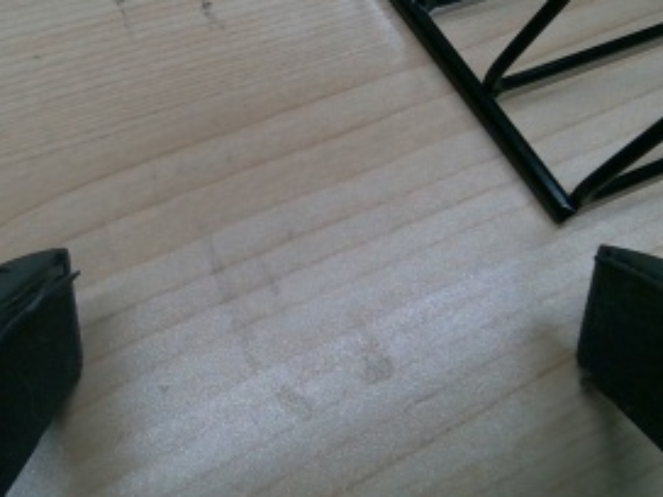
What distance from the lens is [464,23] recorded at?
141mm

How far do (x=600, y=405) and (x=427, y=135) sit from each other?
0.07m

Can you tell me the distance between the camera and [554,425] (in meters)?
0.10

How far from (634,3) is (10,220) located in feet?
0.55

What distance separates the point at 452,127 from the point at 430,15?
1.41 inches

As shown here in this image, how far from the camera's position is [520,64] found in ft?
0.45

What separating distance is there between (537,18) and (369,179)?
0.174 ft

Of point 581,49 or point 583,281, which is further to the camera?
point 581,49

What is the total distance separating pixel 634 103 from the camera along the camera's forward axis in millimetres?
134

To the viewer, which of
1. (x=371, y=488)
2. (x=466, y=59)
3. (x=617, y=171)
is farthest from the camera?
(x=466, y=59)

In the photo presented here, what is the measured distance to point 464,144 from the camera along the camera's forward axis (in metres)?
0.12

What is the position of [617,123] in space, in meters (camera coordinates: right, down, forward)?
(0.067, -0.030, 0.131)

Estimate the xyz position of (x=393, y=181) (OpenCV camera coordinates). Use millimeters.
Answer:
(13, -15, 120)

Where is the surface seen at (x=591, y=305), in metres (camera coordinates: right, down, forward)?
(0.041, 0.009, 0.090)

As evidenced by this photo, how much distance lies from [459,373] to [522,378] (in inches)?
0.46

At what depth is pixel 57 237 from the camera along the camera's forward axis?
4.26 inches

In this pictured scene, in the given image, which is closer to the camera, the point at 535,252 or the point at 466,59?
the point at 535,252

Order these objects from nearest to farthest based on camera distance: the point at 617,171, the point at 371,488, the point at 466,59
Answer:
1. the point at 371,488
2. the point at 617,171
3. the point at 466,59

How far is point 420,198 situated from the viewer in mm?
118

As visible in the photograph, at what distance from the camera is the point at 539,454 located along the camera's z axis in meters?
0.10

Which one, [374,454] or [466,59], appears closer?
[374,454]

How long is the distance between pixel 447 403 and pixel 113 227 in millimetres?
76

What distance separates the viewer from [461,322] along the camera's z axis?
10.7cm
